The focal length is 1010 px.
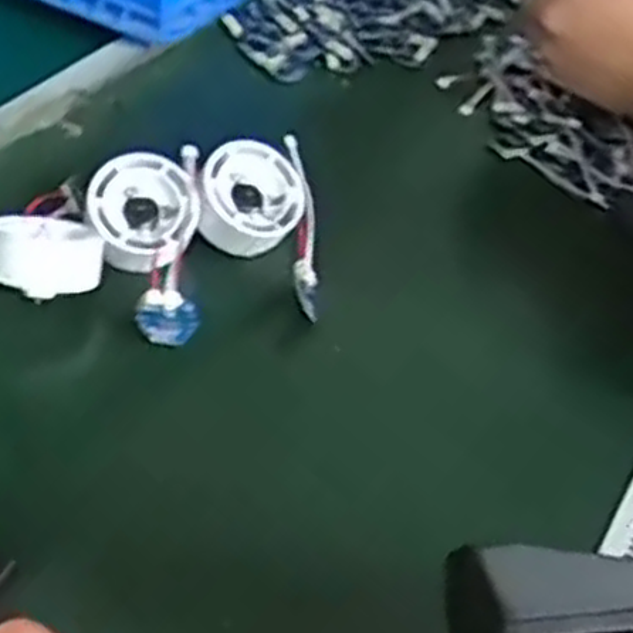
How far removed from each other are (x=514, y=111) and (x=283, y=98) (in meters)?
0.146

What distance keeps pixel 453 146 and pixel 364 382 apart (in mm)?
231

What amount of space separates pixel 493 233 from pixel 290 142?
117mm

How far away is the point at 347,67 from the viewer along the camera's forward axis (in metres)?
0.675

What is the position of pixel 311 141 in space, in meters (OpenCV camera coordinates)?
(-0.003, -0.107, 0.615)

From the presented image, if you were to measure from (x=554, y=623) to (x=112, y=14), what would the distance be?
1.653 ft

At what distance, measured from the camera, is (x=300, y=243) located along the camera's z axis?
49.4 centimetres

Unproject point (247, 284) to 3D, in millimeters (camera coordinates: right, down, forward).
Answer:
(-34, -16, 494)

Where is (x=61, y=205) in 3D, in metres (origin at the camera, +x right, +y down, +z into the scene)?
(-0.130, -0.057, 0.506)

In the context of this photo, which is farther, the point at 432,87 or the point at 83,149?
the point at 432,87

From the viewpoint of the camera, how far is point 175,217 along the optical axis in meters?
0.490

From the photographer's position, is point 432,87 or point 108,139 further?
point 432,87

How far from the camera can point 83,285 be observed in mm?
463

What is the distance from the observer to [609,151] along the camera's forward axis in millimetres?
628

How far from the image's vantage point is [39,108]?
568 millimetres

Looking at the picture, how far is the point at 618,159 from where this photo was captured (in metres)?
0.626

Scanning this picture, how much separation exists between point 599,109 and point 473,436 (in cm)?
27.5

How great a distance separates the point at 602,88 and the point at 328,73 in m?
0.176

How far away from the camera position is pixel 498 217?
54.6 cm

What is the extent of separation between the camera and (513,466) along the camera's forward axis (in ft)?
1.445
